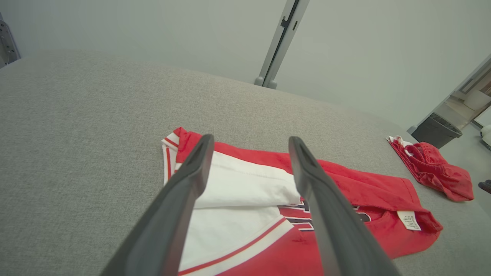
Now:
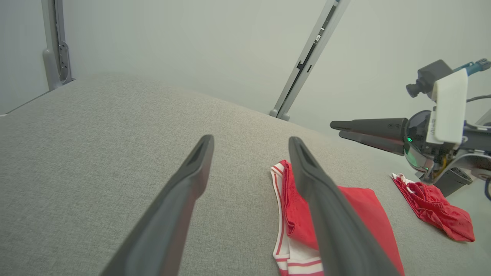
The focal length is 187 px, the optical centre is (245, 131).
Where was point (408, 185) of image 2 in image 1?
[406, 148]
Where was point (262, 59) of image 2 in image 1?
[241, 18]
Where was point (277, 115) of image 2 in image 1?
[263, 83]
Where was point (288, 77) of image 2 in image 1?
[272, 38]
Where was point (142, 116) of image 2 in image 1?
[89, 101]
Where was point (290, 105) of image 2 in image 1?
[277, 69]
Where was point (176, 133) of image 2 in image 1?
[134, 118]
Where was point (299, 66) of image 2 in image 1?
[283, 23]
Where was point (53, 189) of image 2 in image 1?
out of view
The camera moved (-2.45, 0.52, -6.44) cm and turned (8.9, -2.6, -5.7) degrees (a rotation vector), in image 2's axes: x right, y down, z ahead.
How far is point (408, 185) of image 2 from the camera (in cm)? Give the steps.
Match in image 1: (406, 148)
Lens distortion: too large to triangulate
Depth by eye ~ 48.5 cm
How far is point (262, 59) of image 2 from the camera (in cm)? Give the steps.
Match in image 1: (241, 18)
Lens distortion: small
With the camera's turn undone = (241, 18) rotated by (-8.9, 2.6, 5.7) degrees = (259, 55)
Disparity in y = 55 - 59 = -4 px, too small to triangulate
Depth by eye ~ 83.4 cm
